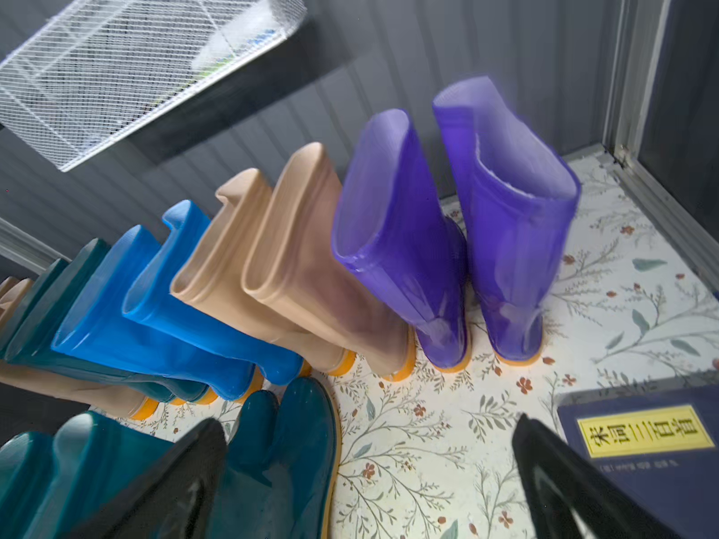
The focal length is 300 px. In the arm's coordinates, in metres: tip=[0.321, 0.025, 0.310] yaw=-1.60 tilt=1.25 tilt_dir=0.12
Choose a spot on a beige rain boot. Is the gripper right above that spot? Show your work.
Beige rain boot: at (295, 277)
Going straight down, the gripper lands at: (495, 529)
Gap right in the image ≈ -0.089 m
Gap up in the image ≈ 0.128 m
Image right, in the arm's axes = (cos(yaw), sin(yaw)) = (cos(-1.60), sin(-1.60)) = (-0.029, -1.000)
Image up, in the arm's axes = (-sin(yaw), cos(yaw)) = (1.000, -0.029)
Move = gap right · image right + gap up · image up = -0.089 · (-0.029, -1.000) + 0.128 · (1.000, -0.029) = (0.131, 0.085) m
New position = tip + move = (0.321, 0.025) + (0.131, 0.085) = (0.452, 0.110) m
Length of the move = √(0.131² + 0.085²) = 0.156 m
Lined up (within 0.02 m)? 0.156 ≥ 0.02, so no
